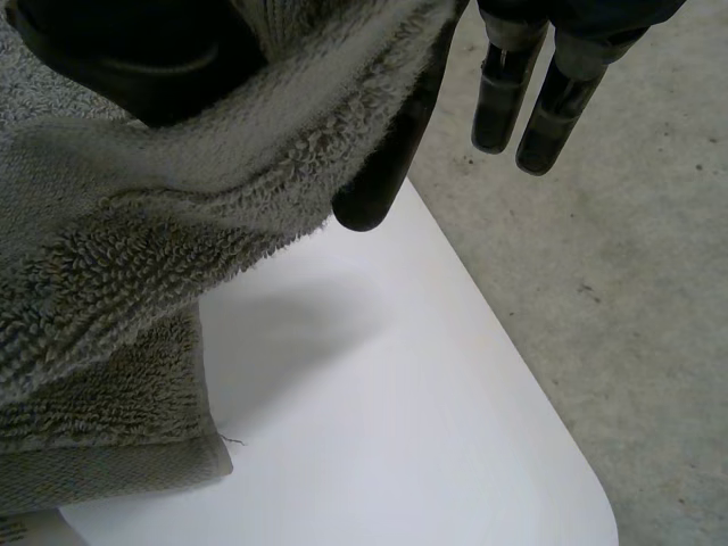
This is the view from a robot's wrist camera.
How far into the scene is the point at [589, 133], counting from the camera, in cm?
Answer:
It's roughly 49.5 cm from the lens.
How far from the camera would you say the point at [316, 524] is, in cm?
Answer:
Close to 19.0 cm.
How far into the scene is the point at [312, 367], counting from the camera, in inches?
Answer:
Somewhere near 9.4 in.
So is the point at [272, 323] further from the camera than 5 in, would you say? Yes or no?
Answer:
yes
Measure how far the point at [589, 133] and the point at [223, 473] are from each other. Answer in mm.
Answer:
I get 503 mm.
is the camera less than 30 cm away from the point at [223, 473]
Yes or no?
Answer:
yes
